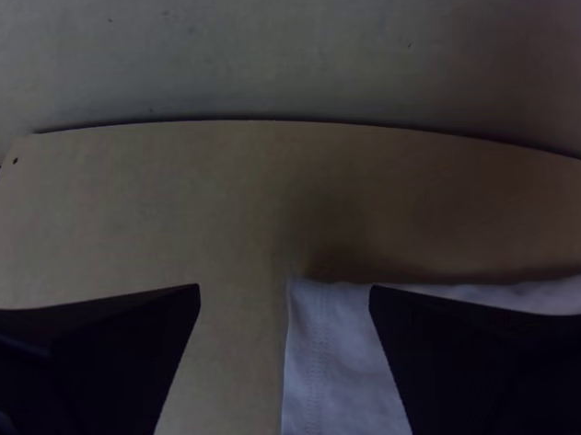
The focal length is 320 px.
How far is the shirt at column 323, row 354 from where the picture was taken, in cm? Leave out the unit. 14.3
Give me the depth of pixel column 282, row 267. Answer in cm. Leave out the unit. 16.1
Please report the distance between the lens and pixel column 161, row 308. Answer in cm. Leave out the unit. 7.8
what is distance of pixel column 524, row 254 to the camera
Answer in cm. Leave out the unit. 15.6
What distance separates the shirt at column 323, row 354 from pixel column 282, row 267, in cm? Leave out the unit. 4.9
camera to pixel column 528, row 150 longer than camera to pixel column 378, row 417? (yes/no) yes
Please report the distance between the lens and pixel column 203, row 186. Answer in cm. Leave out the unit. 18.2
